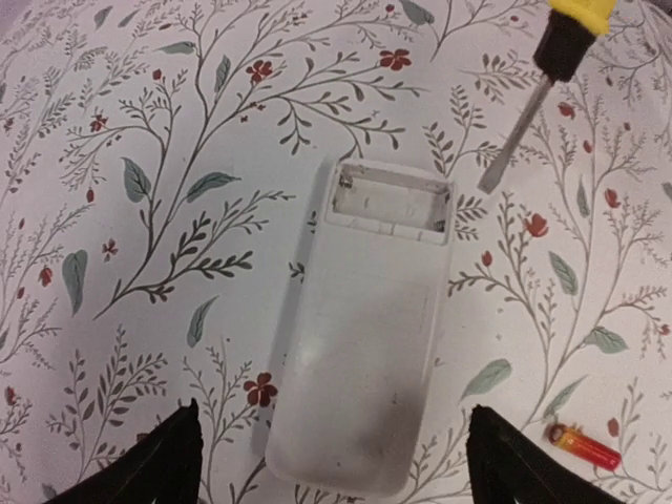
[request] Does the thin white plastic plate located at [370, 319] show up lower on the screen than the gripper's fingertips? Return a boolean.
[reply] False.
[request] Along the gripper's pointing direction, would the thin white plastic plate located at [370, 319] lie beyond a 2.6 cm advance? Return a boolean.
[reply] True
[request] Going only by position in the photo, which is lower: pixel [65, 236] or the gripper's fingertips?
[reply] The gripper's fingertips are lower in the photo.
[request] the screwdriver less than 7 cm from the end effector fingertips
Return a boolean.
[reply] False
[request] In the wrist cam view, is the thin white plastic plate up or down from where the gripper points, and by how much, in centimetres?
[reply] Around 1.0 cm up, I think.
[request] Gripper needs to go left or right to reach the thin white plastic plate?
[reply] Right, I think.
